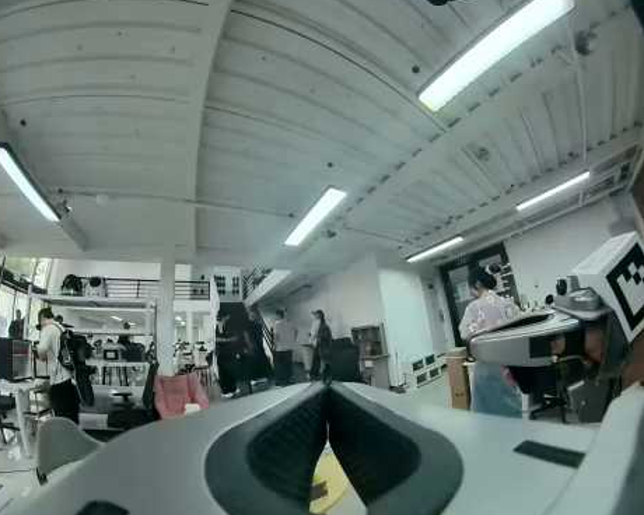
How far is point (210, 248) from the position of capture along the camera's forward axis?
3.514 meters

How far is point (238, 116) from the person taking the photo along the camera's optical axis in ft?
4.856

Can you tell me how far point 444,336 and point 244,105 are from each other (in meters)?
5.749

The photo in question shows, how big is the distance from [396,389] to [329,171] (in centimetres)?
376.0

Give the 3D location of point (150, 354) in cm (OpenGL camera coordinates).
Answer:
(-204.1, -111.0, -195.7)

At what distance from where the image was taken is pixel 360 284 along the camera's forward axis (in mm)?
4460

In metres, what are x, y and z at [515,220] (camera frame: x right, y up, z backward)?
(3.652, 0.778, -3.176)

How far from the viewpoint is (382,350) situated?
3739 millimetres

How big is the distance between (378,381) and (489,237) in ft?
12.874

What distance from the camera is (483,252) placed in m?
4.489

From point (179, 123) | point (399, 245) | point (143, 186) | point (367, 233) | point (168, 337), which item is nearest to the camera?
point (179, 123)

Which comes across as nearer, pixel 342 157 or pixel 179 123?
pixel 179 123

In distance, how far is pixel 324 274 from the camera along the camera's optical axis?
18.019 feet

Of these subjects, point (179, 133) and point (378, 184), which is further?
point (378, 184)

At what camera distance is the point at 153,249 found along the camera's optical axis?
9.893 ft

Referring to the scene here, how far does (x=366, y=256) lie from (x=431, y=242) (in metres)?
1.368

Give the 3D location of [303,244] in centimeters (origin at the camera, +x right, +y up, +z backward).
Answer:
(-34.6, 24.6, -388.0)

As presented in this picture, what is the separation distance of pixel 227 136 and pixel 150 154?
2.548 feet

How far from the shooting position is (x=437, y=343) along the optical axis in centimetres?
435.6

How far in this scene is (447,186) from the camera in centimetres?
257.2

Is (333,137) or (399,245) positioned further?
(399,245)

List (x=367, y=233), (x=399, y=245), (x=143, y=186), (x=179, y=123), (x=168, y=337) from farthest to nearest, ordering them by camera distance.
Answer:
(x=399, y=245) > (x=367, y=233) > (x=168, y=337) > (x=143, y=186) > (x=179, y=123)

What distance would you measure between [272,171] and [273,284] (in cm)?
344.2
